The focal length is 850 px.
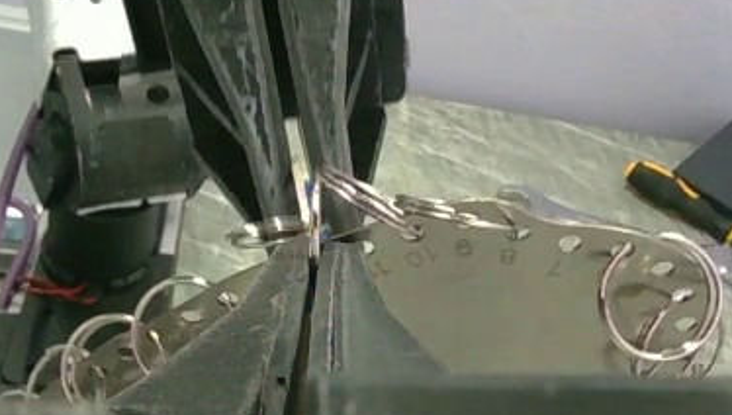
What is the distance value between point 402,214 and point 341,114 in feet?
0.110

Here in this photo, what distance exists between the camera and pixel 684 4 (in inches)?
30.29

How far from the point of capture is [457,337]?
0.503ft

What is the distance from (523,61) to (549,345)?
670mm

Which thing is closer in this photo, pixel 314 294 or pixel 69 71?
pixel 314 294

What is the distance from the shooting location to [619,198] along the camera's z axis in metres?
0.734

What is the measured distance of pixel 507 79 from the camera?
31.63 inches

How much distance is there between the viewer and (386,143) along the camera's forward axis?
711 mm

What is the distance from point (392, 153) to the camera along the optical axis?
27.51 inches

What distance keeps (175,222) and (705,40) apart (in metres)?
0.530

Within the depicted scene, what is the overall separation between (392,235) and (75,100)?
30.8cm

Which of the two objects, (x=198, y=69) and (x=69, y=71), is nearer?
(x=198, y=69)

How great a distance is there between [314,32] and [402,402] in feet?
0.477

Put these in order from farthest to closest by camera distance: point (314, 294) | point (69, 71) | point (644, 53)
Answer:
1. point (644, 53)
2. point (69, 71)
3. point (314, 294)

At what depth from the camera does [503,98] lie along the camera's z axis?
2.686 feet

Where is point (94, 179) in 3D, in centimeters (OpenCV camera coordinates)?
(-13.3, -1.4, 41.6)

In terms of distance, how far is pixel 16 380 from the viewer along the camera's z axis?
1.463 ft

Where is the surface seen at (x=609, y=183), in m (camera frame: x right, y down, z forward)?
(0.214, -0.022, 0.749)

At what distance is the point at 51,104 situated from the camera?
1.397 feet

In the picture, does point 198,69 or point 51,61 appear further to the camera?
point 51,61

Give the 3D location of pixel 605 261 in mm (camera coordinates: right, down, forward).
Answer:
(41, 9, 148)

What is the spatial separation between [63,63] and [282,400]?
37.6 centimetres

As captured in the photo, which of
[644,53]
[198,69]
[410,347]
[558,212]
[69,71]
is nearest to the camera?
[410,347]
